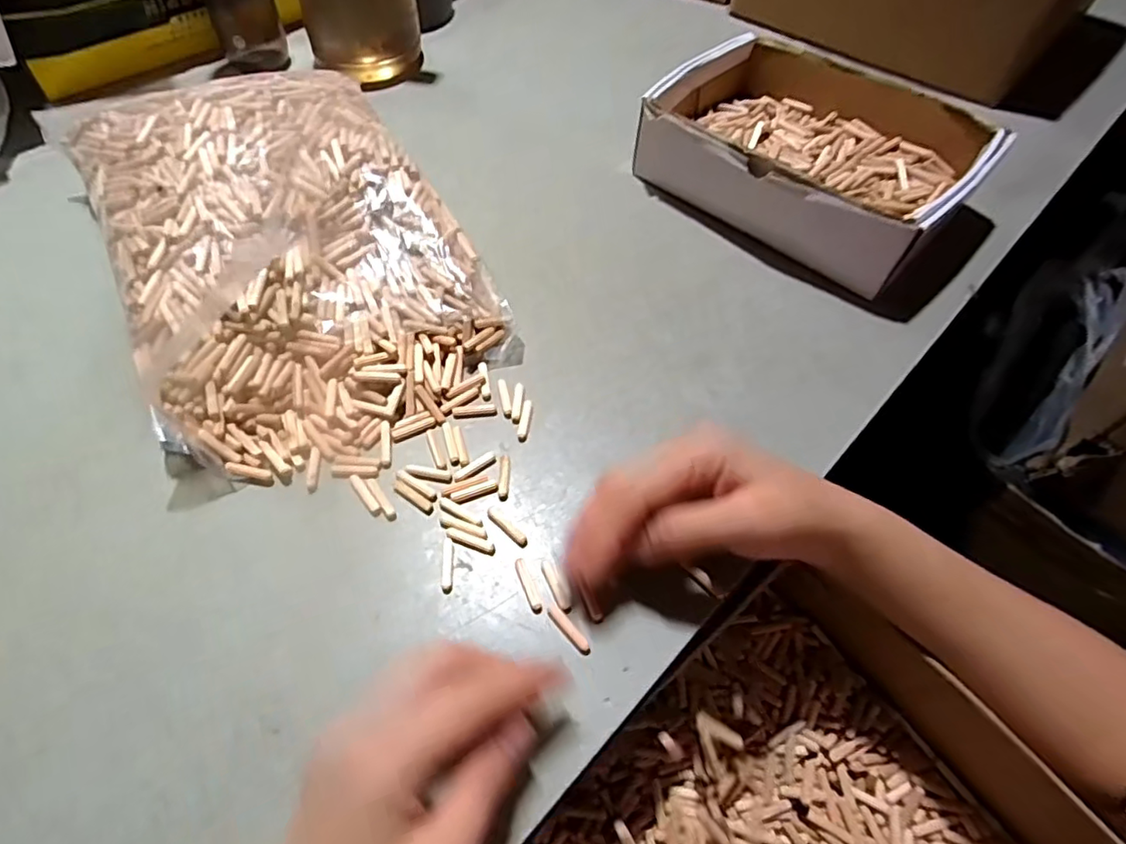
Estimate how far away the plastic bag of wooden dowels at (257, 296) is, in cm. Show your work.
Opposite edges: (245, 76), (390, 519)
True size ~ 34.0 cm
Size in pixels = sqrt((390 - 245)**2 + (519 - 76)**2) = 466 px
Focal length ~ 600 px
Depth = focal length * true size / size in pixels = 600 * 34.0 / 466 = 43.8 cm
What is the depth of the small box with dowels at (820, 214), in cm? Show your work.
Opposite edges: (666, 76), (942, 225)
True size ~ 27.0 cm
Size in pixels = sqrt((942 - 666)**2 + (225 - 76)**2) = 314 px
Depth = focal length * true size / size in pixels = 600 * 27.0 / 314 = 51.6 cm
